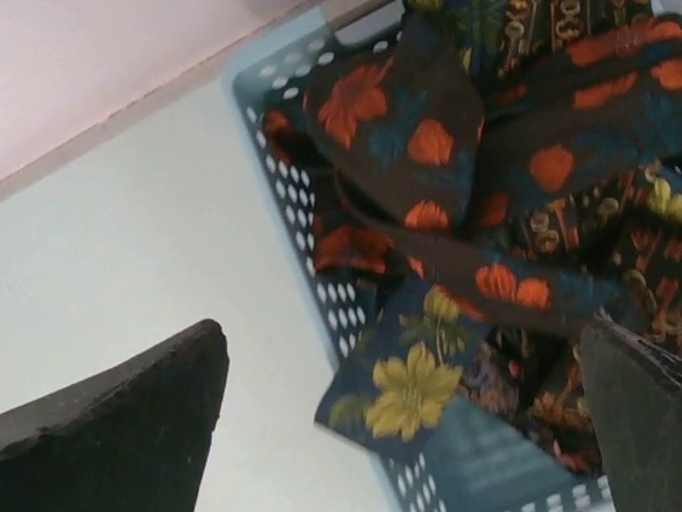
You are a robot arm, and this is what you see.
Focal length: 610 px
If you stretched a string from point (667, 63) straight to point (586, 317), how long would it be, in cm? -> 11.8cm
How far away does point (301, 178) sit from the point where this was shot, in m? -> 0.323m
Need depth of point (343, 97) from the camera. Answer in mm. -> 259mm
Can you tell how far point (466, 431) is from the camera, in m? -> 0.354m
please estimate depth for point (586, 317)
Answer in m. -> 0.273m
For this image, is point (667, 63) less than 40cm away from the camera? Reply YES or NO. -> YES
